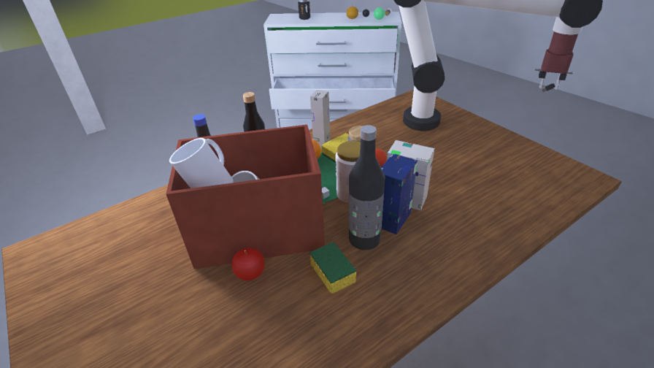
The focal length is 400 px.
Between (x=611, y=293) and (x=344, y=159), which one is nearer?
(x=344, y=159)

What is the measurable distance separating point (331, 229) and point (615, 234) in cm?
154.4

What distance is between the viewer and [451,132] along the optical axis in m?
1.310

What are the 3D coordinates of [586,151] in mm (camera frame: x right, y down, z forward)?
(1519, -190, 2317)

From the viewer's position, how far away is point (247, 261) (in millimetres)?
825

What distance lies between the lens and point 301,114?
2433 mm

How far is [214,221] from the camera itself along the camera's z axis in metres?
0.817

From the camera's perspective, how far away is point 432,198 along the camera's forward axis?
1.055 meters

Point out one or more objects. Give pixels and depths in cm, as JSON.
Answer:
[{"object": "mug", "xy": [201, 163], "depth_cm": 77.5}, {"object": "bottle", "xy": [366, 194], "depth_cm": 81.5}, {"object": "box", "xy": [320, 116], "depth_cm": 117.8}]

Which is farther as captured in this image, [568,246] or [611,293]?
[568,246]

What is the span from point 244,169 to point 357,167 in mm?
321

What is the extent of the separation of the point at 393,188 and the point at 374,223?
3.51 inches

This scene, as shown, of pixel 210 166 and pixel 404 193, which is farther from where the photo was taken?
pixel 404 193

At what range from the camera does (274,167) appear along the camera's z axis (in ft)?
3.262

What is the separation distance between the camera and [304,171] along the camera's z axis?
1.017m

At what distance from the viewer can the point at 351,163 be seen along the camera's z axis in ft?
3.157

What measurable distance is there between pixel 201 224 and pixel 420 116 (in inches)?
32.31

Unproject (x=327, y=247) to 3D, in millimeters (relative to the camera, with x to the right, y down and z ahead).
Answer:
(1, 141, 875)
